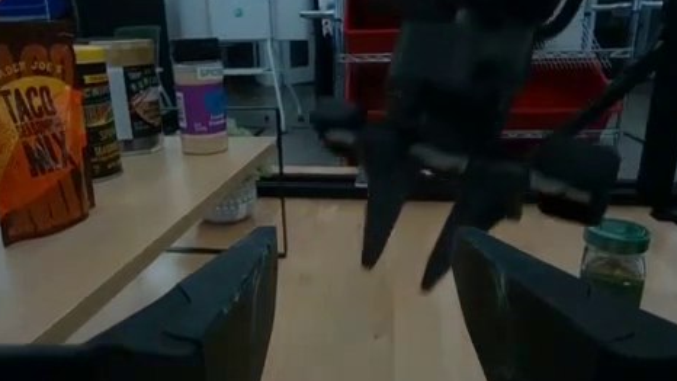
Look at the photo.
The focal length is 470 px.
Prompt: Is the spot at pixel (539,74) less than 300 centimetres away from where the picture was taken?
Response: yes

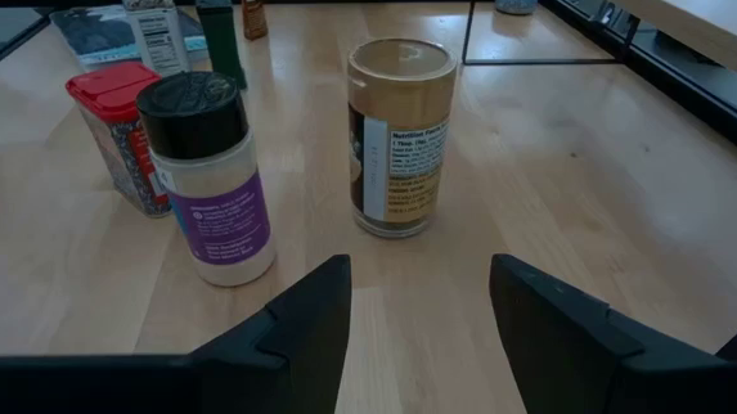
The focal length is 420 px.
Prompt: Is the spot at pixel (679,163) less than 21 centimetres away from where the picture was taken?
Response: no

